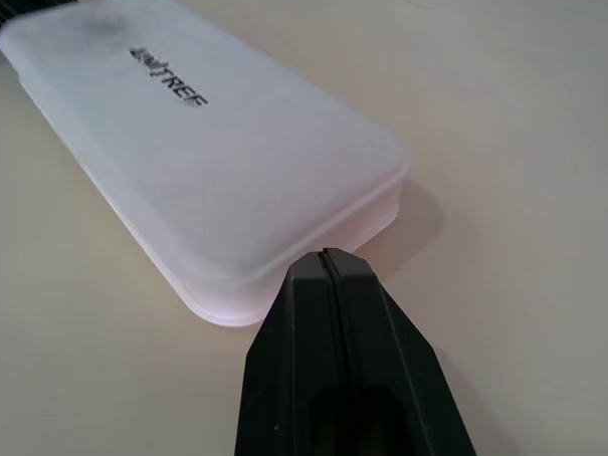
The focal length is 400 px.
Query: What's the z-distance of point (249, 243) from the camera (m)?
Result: 0.097 m
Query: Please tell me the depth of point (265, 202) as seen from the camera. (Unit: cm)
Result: 10.4 cm
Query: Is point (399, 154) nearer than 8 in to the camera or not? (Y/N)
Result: Y
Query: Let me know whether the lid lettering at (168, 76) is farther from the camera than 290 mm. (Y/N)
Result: N
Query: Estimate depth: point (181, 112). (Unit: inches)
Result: 5.0 in
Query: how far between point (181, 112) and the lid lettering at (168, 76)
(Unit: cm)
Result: 2.4 cm
